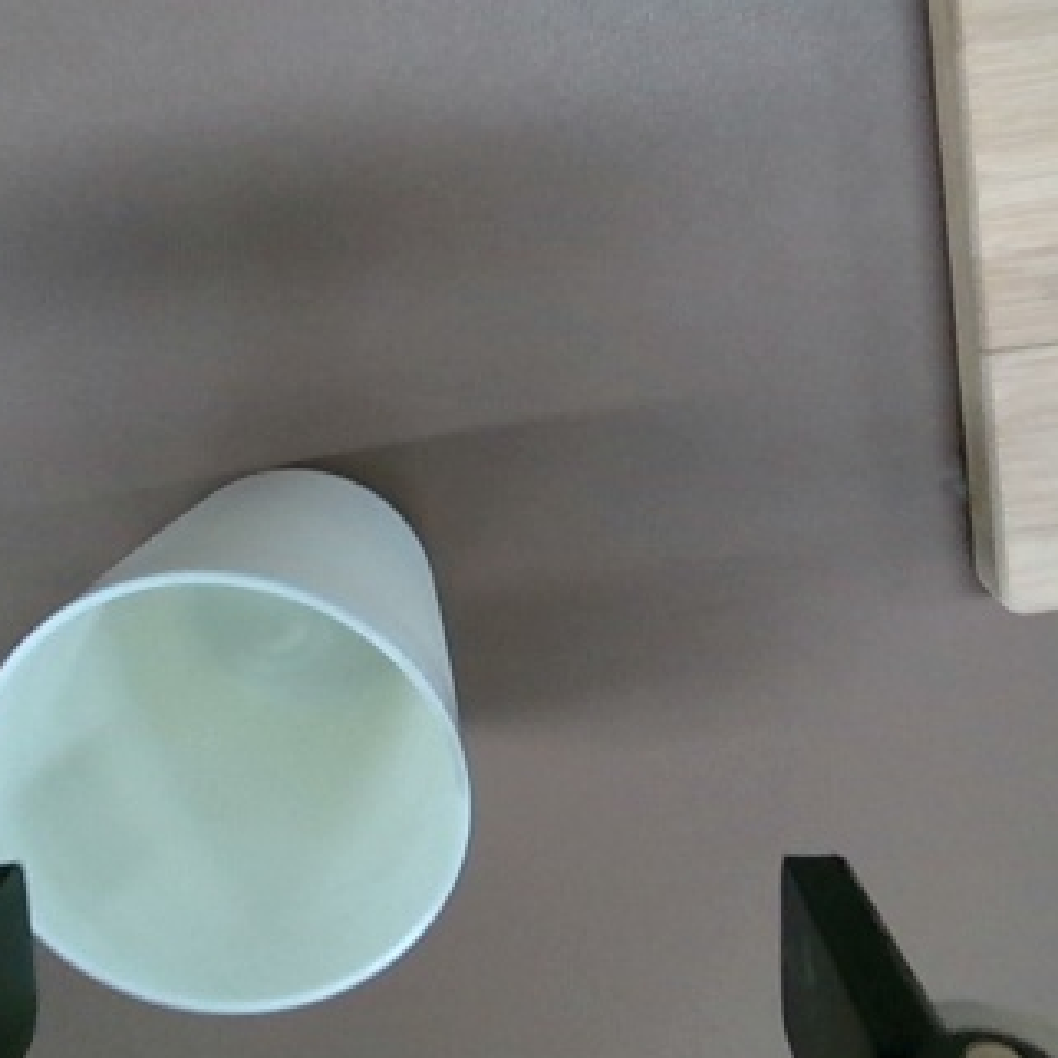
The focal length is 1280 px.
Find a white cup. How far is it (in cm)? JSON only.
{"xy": [212, 756], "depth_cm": 24.8}
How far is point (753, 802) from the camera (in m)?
0.28
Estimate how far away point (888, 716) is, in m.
0.28
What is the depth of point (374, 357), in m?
0.26
